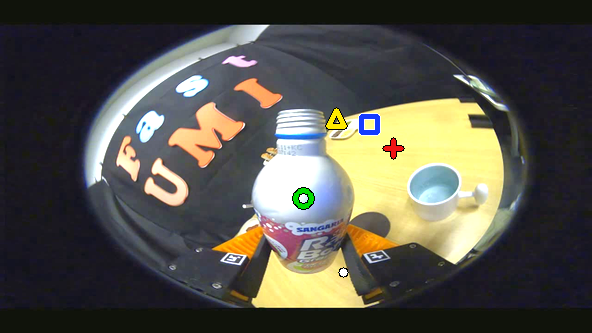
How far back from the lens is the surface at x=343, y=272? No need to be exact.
8 in
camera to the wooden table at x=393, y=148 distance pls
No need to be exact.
12 in
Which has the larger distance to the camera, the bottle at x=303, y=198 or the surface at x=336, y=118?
the surface at x=336, y=118
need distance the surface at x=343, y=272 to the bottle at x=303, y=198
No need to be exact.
9 in
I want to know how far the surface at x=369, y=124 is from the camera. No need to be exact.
17 in
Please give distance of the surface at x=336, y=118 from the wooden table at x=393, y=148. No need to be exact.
19 in
